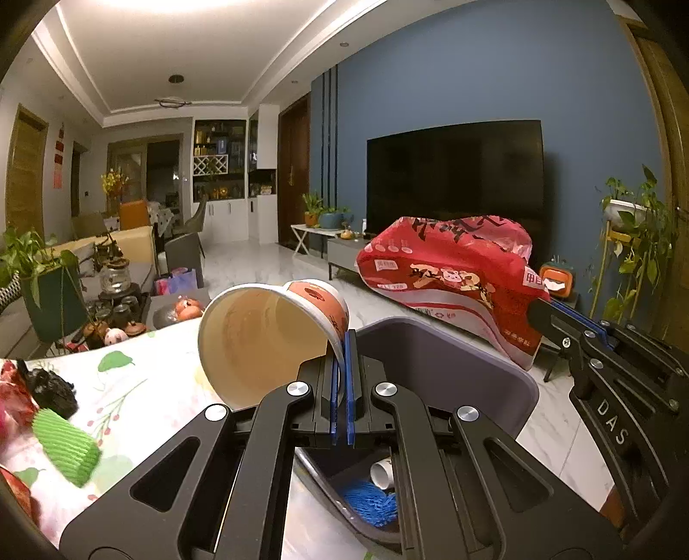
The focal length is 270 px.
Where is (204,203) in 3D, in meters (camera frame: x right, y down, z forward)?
(-1.891, -0.982, 3.151)

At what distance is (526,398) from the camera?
19.9 centimetres

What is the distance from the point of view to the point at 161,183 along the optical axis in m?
3.572

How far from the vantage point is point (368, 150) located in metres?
1.981

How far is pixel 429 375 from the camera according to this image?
0.323 metres

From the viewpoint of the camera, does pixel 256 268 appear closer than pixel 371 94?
No

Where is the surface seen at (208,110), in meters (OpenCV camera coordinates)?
(-2.346, -2.906, 3.489)

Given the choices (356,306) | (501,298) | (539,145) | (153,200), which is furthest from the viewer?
(153,200)

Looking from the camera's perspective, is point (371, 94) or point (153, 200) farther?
point (153, 200)

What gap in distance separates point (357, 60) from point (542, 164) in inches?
84.06

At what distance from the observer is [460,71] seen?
1249 mm

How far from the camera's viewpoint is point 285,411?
2.71 inches

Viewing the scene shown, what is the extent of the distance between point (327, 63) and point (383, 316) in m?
2.810

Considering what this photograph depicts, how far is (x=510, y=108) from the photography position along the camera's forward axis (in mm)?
1074

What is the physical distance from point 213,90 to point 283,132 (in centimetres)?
139.6

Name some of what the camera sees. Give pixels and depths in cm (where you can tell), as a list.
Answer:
- black bag (51, 387)
- empty orange-and-white paper noodle cup (267, 336): 14.5 cm
- grey bin (459, 370): 28.6 cm
- flowered cloth (142, 387): 22.0 cm

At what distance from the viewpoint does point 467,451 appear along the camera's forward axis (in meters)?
0.052

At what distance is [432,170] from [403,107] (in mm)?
695
